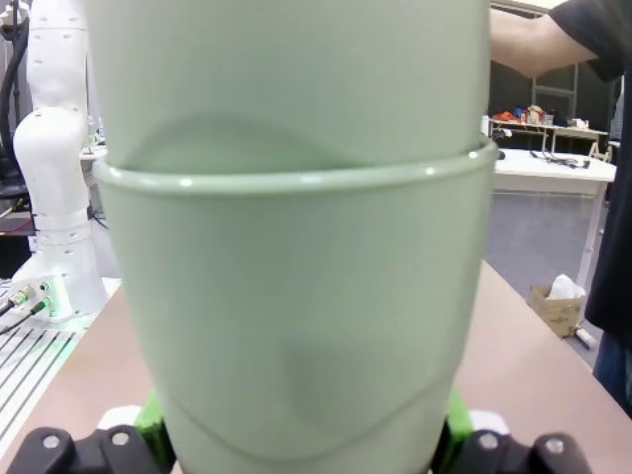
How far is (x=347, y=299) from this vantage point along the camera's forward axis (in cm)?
6.9

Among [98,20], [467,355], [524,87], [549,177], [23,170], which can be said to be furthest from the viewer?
[524,87]

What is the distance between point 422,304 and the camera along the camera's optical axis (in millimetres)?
75

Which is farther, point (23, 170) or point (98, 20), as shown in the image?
point (23, 170)

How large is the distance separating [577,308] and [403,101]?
8.293 ft

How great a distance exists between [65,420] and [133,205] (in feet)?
1.36

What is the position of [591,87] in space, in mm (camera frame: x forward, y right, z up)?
(5375, 3750, 1959)

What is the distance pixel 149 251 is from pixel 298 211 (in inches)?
1.01

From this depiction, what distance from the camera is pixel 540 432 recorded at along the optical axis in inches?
15.24

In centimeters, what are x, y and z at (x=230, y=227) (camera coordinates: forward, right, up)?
(6.4, -1.2, 0.1)

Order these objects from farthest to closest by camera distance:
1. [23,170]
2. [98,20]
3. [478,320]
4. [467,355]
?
1. [23,170]
2. [478,320]
3. [467,355]
4. [98,20]

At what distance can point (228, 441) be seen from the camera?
83mm

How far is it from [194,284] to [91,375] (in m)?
0.46

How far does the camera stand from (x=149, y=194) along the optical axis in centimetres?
6.6

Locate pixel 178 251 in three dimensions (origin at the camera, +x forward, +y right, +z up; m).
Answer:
(0.068, -0.020, -0.002)

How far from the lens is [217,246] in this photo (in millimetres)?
66

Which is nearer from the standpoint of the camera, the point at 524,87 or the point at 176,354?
the point at 176,354

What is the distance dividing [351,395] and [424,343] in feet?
0.05

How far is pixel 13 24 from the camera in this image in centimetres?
193.1

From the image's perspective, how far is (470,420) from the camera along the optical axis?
105mm

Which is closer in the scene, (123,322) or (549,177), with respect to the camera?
(123,322)

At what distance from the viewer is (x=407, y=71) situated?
0.201 feet
